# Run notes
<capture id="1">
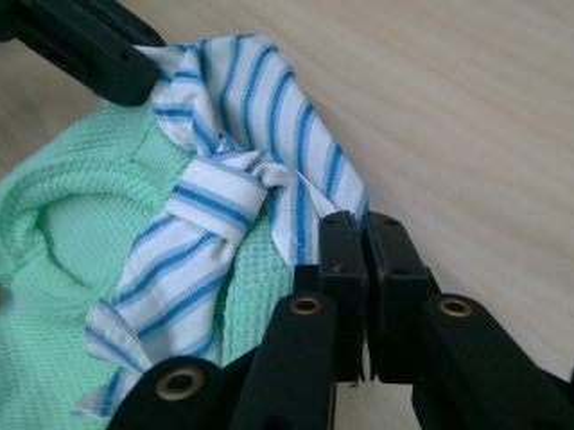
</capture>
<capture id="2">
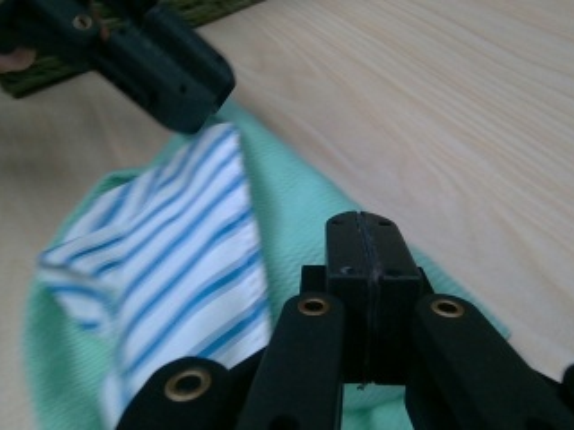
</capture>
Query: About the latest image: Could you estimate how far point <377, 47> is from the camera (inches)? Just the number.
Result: 10.1
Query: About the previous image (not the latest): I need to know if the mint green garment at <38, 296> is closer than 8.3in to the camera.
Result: Yes
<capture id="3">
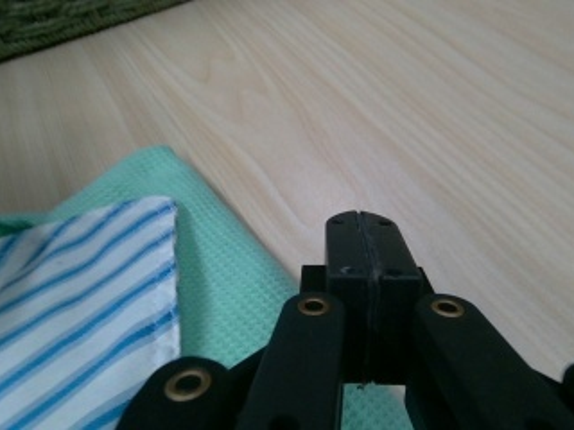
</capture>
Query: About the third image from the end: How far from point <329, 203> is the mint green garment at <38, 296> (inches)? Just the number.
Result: 4.8
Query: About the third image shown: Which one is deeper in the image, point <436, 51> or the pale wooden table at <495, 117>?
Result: point <436, 51>
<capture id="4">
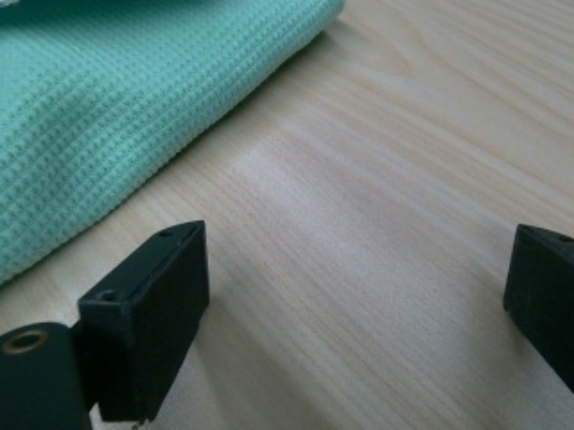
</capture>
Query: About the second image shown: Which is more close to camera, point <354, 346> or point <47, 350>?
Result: point <354, 346>
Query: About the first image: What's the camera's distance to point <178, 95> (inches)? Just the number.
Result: 4.4
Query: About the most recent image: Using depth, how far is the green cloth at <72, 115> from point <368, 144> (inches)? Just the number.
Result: 3.4
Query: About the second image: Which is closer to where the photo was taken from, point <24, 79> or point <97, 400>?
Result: point <97, 400>
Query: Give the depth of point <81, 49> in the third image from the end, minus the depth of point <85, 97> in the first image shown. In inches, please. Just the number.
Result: -3.3
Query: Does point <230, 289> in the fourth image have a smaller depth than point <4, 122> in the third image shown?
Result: Yes
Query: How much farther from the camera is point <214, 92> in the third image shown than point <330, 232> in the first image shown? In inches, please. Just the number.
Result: 5.1
